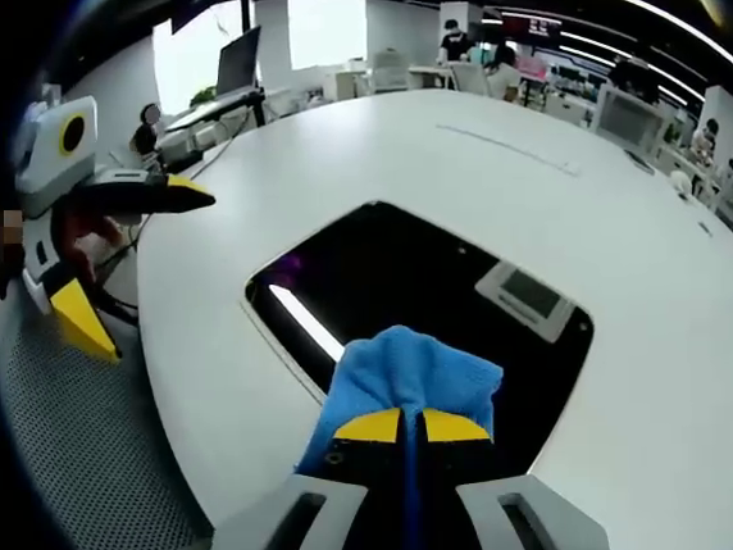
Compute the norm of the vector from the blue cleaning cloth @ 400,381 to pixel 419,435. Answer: 1.3 in
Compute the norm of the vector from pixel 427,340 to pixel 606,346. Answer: 5.6 in
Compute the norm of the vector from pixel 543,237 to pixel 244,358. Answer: 10.8 in
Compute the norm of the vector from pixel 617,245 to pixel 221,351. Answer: 15.4 in
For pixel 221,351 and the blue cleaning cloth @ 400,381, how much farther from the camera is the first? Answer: 2.0 in
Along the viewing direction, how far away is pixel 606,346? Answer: 5.2 in
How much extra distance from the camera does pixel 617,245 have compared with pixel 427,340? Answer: 3.1 in
